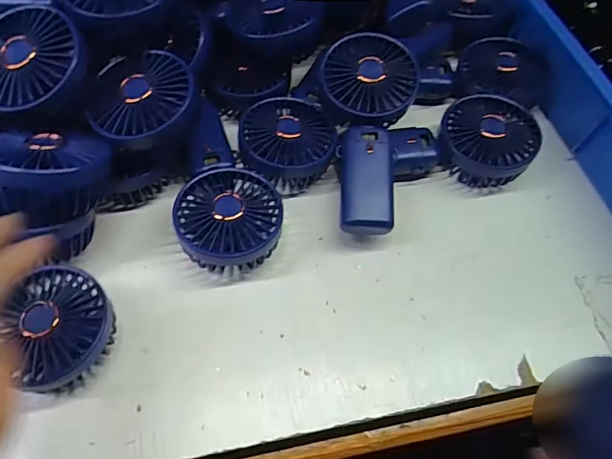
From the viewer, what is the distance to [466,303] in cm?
42.0

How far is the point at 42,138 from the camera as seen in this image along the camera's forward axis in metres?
0.334

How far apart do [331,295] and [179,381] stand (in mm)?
137

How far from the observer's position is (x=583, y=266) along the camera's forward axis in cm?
44.0

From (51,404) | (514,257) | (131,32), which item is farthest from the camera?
(514,257)

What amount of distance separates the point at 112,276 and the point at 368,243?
0.709ft

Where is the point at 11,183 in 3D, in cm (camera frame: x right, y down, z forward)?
(-19.6, -3.1, 31.0)

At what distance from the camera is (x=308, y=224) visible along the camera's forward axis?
431 mm

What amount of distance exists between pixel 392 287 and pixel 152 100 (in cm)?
24.5

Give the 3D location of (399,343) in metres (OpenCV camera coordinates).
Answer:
(0.073, 0.089, 0.386)

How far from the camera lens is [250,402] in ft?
1.156

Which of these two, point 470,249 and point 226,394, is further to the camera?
point 470,249

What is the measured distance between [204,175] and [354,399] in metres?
0.211

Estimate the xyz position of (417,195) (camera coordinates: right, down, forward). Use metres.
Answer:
(0.102, -0.031, 0.457)

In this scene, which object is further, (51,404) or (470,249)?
(470,249)

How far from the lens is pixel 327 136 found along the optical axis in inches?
17.04

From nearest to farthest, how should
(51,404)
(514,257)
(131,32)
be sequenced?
(51,404), (131,32), (514,257)

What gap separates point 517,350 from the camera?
397mm

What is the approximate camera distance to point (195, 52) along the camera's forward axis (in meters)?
0.416

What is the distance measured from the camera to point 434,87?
0.500m

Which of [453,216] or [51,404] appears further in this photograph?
[453,216]

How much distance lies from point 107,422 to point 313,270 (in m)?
0.193

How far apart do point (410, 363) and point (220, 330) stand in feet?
0.485
